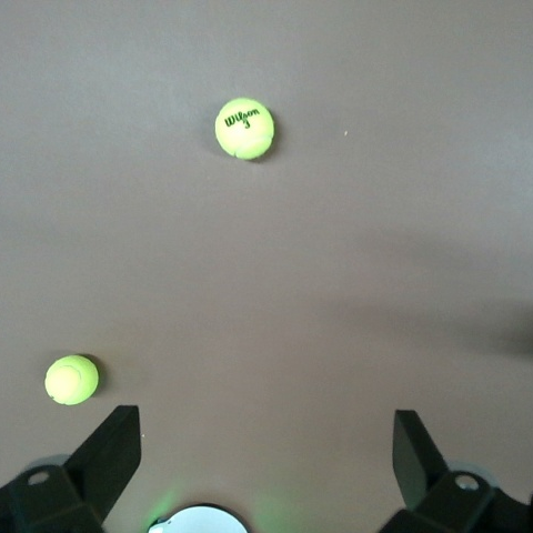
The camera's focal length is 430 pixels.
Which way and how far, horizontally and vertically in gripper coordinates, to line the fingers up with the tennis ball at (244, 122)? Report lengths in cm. left: 4.6 cm; up: 20.0 cm
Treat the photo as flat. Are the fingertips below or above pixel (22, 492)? above
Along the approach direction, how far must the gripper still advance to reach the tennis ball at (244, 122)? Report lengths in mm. 335 mm
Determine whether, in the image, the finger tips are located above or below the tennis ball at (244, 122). below
